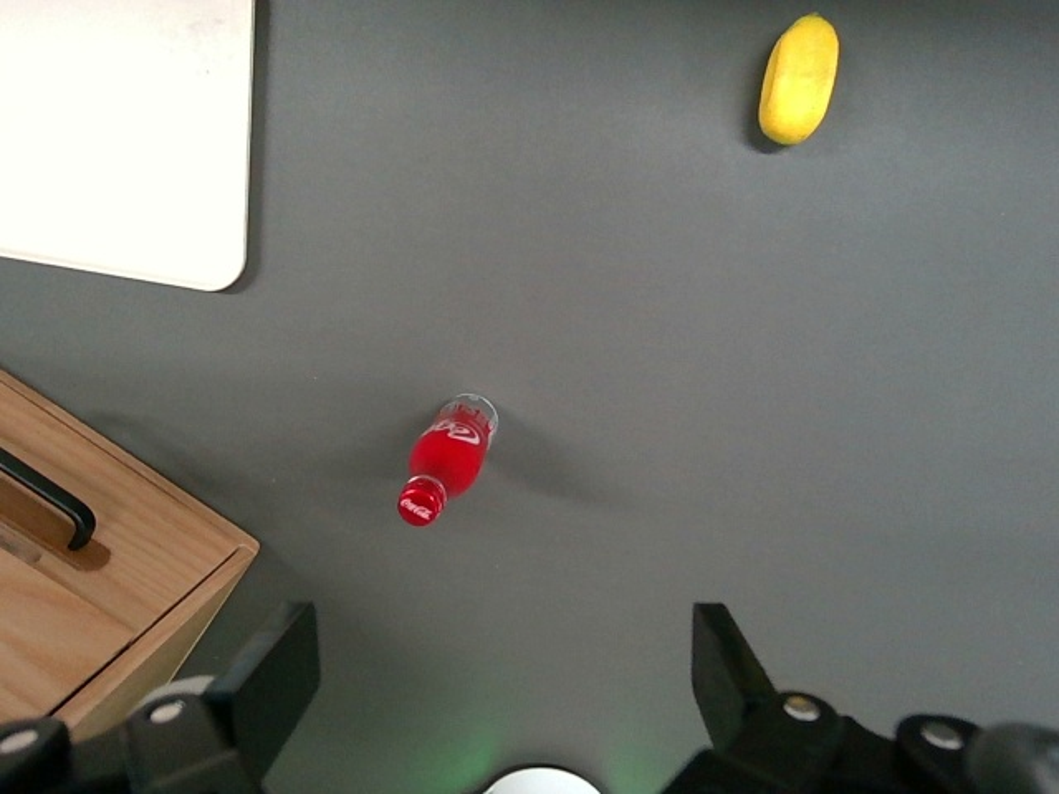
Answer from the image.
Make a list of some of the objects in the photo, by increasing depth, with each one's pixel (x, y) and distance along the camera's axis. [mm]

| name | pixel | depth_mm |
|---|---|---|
| wooden drawer box | [86, 632] | 439 |
| red coca-cola bottle | [449, 457] | 458 |
| yellow mango | [801, 68] | 462 |
| white board | [124, 124] | 534 |

